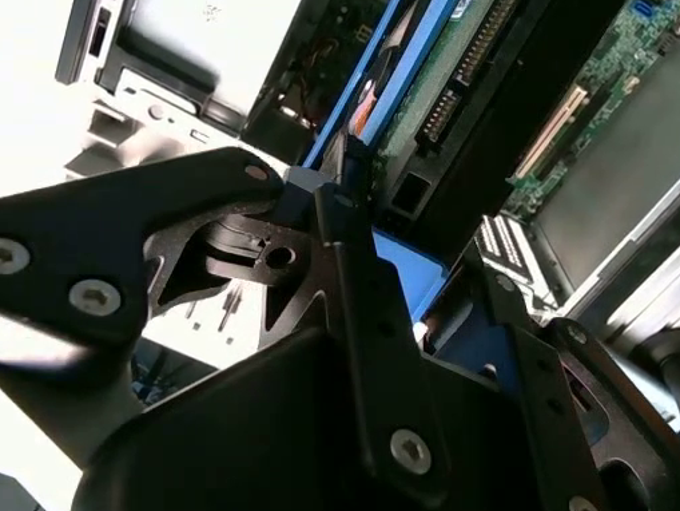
From the camera, how far is the disk located at (489, 46)?
About 11.7 cm.
distance from camera to the spot at (508, 361)?
About 9.8 cm.
Which is at less depth: the spot at (648, 321) or the spot at (513, 91)?
The spot at (513, 91).
What is the distance between the disk located at (489, 46) and the spot at (648, 321), measured point to point?
About 53.3 cm.
I'm trying to tell which is farther from the camera, the spot at (374, 476) or the spot at (485, 369).
The spot at (485, 369).
